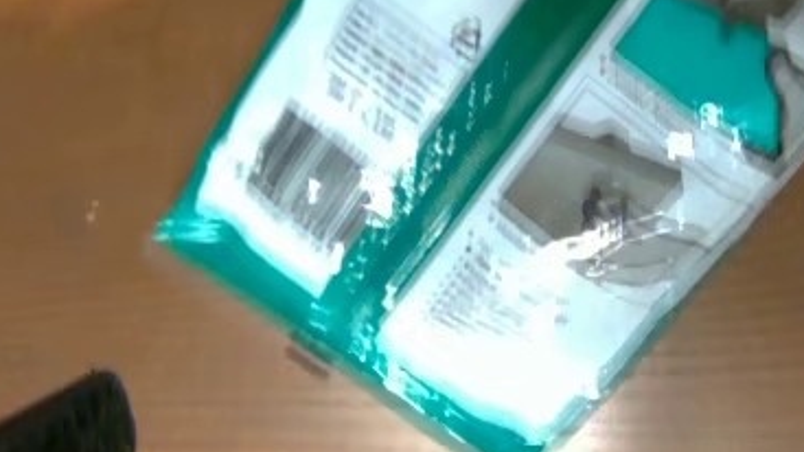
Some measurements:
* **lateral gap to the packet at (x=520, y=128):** Right 0.010 m
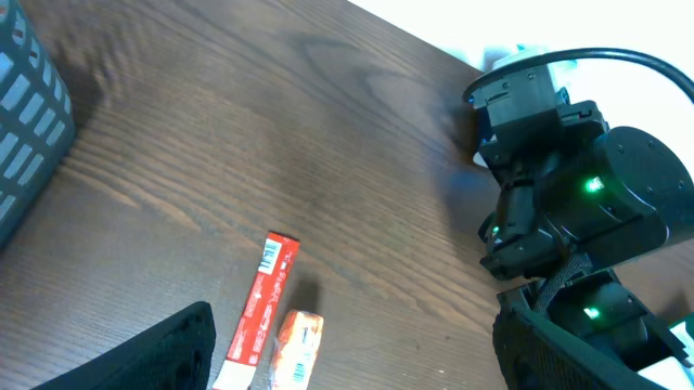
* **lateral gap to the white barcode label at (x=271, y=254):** Left 0.077 m
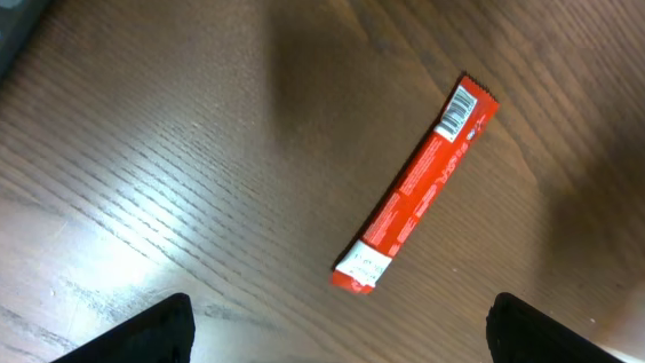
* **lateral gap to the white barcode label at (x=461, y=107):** Right 0.079 m
